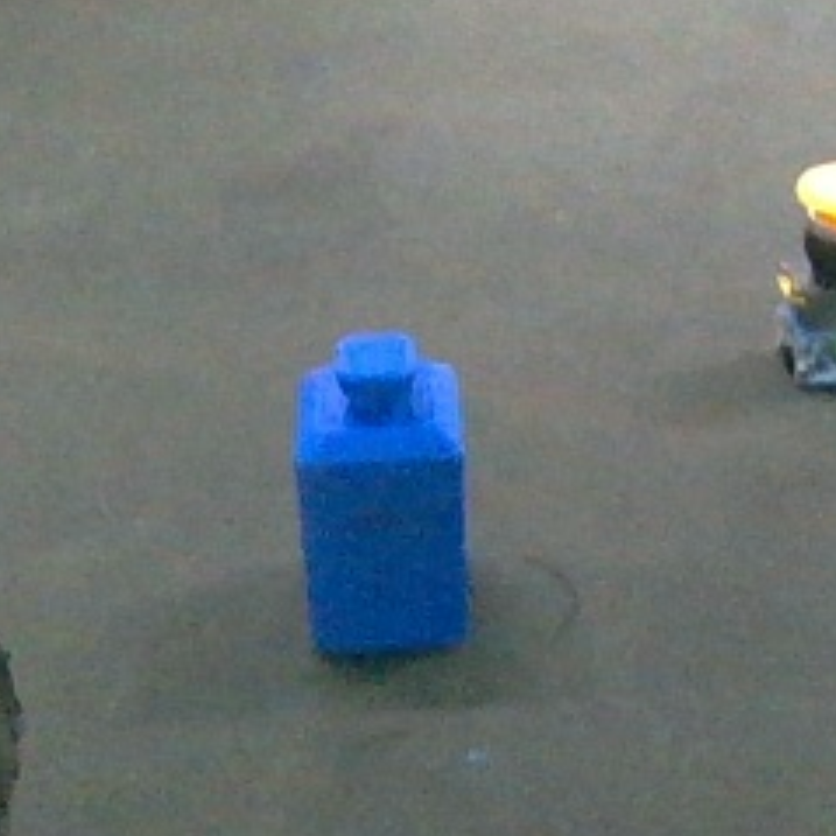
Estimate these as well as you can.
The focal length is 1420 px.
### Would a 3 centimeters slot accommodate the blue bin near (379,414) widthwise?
No.

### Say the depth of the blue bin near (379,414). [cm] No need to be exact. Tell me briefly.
The depth of the blue bin near (379,414) is 39 centimeters.

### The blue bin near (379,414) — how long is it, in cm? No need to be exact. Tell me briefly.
The span of the blue bin near (379,414) along its longest direction is 9 centimeters.

